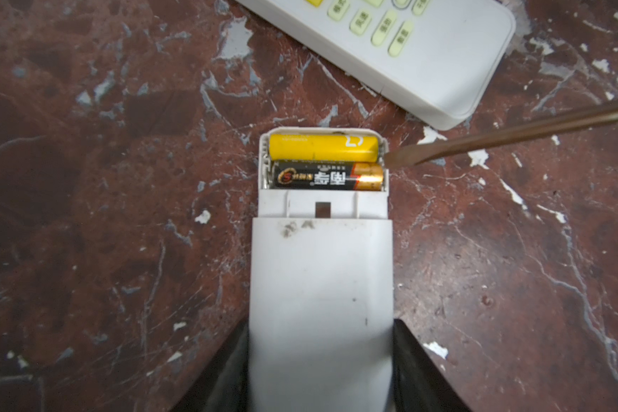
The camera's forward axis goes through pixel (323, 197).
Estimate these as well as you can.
Hey, could you tell me where the white remote control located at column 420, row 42 sits relative to the gripper camera? Give me x, y, z in mm, with the axes defined as x right, y down, z forward. (40, -60, 98)
